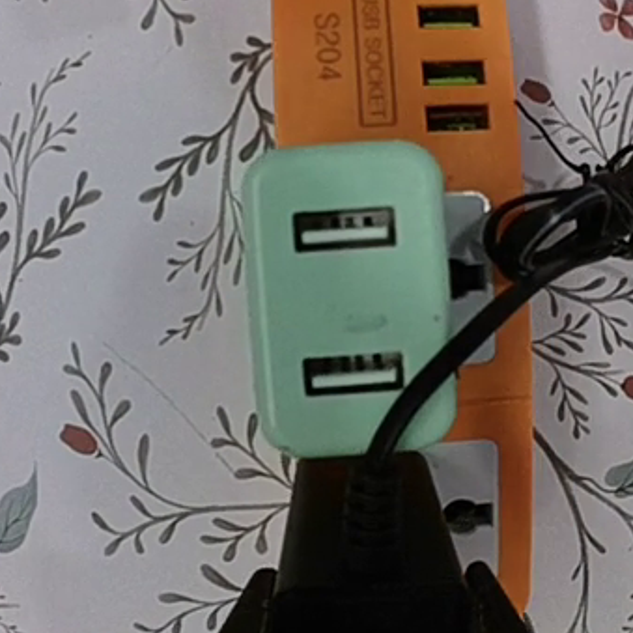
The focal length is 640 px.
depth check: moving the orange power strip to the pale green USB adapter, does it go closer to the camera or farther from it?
Closer
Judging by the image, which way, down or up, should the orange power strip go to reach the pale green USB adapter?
Down
